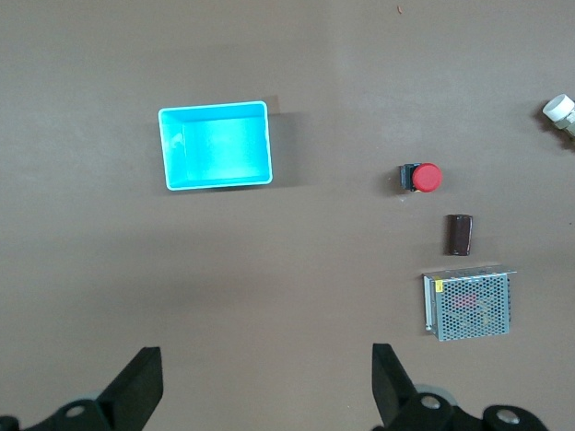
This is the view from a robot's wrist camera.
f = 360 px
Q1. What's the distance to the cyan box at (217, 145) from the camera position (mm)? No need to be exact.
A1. 546 mm

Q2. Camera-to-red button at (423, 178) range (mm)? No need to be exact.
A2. 474 mm

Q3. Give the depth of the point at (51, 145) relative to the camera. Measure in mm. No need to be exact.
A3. 550 mm

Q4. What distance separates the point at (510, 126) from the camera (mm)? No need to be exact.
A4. 537 mm

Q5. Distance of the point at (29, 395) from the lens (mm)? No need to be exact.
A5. 607 mm

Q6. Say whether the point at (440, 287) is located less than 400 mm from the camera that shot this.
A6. Nope

